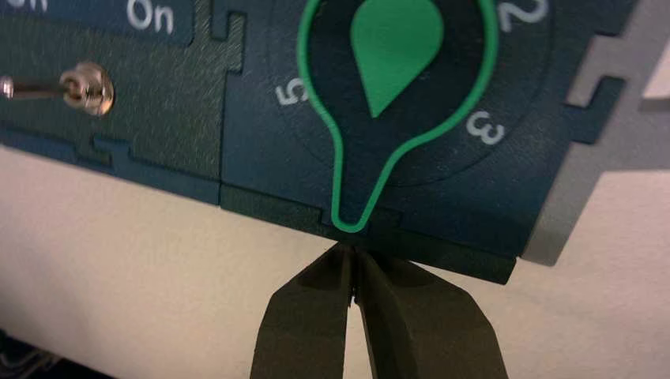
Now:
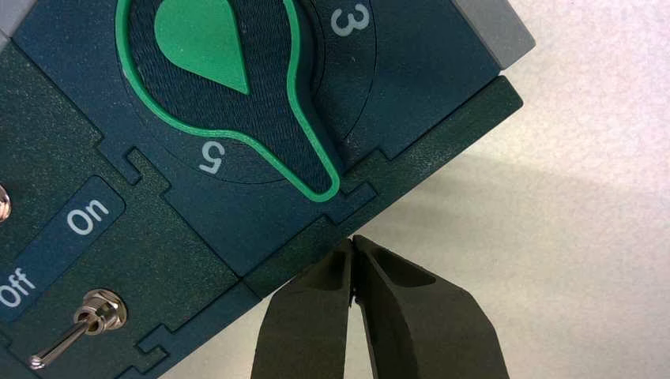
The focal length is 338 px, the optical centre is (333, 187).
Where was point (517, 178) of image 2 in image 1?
out of view
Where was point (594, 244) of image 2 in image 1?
out of view
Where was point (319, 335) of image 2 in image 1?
on the gripper
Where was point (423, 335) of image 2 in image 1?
on the gripper
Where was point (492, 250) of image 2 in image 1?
out of view
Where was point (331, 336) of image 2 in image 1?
on the gripper
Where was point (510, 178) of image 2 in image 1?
out of view
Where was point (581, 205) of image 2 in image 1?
out of view
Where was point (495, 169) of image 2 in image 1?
out of view
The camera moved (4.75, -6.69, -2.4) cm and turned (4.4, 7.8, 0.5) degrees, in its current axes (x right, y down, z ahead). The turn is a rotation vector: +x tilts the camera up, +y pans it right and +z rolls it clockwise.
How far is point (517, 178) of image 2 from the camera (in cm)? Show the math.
In image 1: out of view, so can't triangulate
Depth ≈ 17.3 cm
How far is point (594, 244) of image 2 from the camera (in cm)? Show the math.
In image 1: out of view, so can't triangulate
Depth ≈ 17.7 cm
